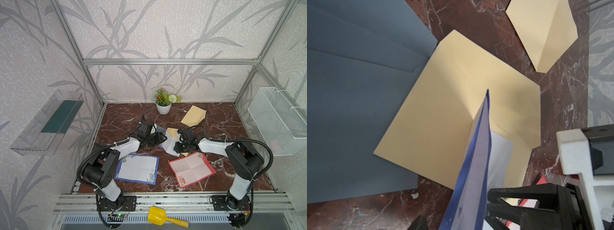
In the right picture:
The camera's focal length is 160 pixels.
aim check on the grey envelope at (319, 100), tolerance 5 centimeters
Answer: No
Along the line the hand is pointing, how far ahead of the fingertips does the grey envelope at (319, 100) lie (cm)?
Answer: 3.3 centimeters
